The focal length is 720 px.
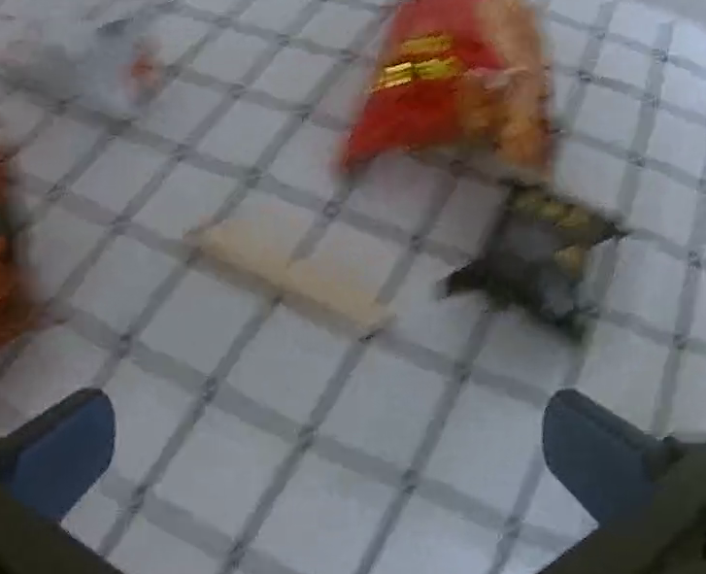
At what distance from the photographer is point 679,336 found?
265 mm

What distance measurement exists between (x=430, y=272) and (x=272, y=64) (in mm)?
144

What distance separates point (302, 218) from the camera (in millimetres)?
294

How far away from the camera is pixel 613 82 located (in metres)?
0.351

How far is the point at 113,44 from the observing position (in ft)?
0.972

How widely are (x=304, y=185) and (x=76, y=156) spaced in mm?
108

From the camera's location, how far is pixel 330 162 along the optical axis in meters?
0.311

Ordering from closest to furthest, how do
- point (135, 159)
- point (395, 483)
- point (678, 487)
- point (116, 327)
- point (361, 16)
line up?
point (678, 487), point (395, 483), point (116, 327), point (135, 159), point (361, 16)

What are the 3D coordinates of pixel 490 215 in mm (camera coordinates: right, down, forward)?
(58, -30, 298)

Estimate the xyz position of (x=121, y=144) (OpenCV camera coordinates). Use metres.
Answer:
(-0.106, -0.065, 0.315)

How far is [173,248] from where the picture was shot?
0.928ft

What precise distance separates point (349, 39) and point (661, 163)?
0.172 metres

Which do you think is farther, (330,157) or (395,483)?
(330,157)

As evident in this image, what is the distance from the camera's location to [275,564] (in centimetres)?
21.6

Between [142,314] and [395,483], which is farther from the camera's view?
[142,314]

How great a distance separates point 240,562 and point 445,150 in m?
0.197

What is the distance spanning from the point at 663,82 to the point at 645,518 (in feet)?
1.118

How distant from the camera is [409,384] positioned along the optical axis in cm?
25.3

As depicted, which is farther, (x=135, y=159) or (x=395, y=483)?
(x=135, y=159)

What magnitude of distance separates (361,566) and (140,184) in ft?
0.606

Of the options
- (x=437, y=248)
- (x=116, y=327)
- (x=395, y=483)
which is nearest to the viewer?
(x=395, y=483)

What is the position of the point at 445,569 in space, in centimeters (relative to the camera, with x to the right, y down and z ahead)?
(2.9, 9.0, 21.6)

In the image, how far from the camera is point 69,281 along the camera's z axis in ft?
0.894
